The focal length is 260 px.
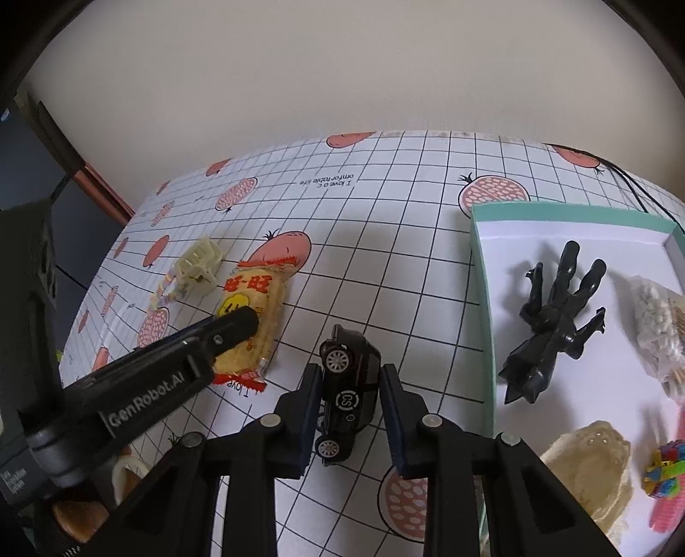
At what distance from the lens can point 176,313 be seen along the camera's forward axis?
24.6 centimetres

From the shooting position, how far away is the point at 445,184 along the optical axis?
0.207m

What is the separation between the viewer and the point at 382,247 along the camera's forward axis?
194mm

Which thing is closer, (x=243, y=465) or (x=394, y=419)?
(x=243, y=465)

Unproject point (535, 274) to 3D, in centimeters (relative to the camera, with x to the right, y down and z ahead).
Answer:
(10.8, -1.5, 12.4)

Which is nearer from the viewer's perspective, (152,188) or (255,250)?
(255,250)

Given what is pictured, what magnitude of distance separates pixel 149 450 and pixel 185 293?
17.7cm

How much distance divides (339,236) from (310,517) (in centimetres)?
20.7

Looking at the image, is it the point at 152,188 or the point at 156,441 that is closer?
the point at 156,441

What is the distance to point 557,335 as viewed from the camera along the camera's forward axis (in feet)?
0.324

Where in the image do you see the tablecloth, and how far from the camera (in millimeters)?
(385, 240), 197 millimeters

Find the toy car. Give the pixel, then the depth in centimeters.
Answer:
(348, 386), 11.0 centimeters

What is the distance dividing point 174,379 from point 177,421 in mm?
164

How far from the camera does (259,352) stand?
0.153 meters

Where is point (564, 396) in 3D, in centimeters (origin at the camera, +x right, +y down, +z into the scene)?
(11.9, 5.2, 10.2)

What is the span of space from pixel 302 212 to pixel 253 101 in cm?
26.2

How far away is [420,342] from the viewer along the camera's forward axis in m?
0.151

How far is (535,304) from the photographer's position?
0.114 m

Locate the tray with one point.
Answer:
[481,300]

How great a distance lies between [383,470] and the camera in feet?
0.397
